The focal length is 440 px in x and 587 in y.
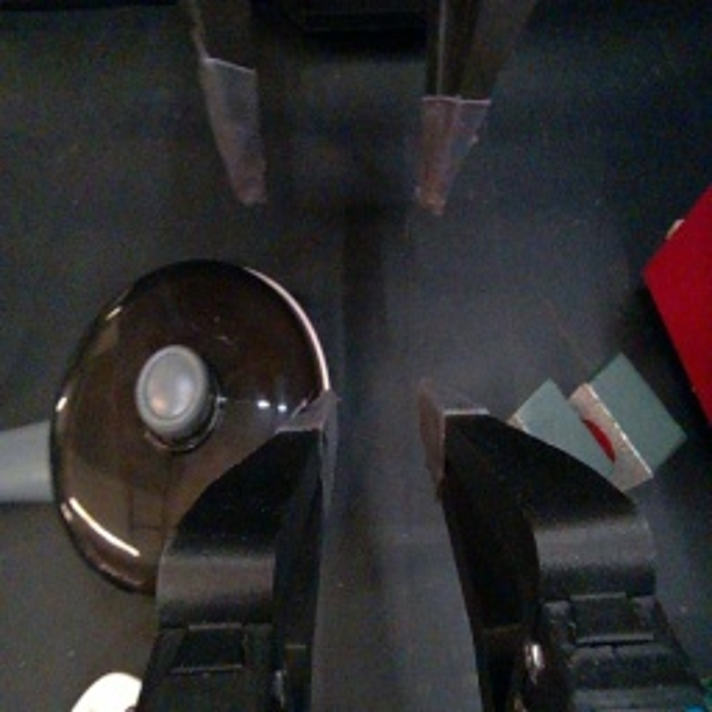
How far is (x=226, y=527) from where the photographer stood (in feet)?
0.254

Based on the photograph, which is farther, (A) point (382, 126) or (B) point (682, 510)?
(A) point (382, 126)

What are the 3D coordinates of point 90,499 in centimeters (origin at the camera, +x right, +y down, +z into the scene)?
(-10.5, 4.3, 16.9)

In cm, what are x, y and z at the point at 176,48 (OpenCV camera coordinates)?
(-12.8, -16.1, 30.4)

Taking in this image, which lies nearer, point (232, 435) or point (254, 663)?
point (254, 663)

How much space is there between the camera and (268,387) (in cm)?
18.5

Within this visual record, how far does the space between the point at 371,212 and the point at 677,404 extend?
0.174 m

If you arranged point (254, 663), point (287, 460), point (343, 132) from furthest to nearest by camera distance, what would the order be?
1. point (343, 132)
2. point (287, 460)
3. point (254, 663)

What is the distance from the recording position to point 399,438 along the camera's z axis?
0.212m

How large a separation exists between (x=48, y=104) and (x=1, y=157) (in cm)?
4.0

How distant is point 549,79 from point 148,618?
32.1 cm

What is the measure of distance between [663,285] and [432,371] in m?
0.115

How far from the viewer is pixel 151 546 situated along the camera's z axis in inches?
6.52

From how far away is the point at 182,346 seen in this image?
18.6 centimetres

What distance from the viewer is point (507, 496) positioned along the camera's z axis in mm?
82

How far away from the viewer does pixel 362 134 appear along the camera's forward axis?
27.1cm

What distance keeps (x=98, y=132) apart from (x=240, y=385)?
0.640 ft

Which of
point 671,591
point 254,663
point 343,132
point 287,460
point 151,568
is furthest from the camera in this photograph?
point 343,132

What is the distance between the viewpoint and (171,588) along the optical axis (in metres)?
0.070

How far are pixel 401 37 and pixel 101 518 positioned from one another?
0.278 meters

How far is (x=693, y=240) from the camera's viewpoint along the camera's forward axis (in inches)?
7.44

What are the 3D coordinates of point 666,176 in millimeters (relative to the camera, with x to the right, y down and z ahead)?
(181, -78, 254)
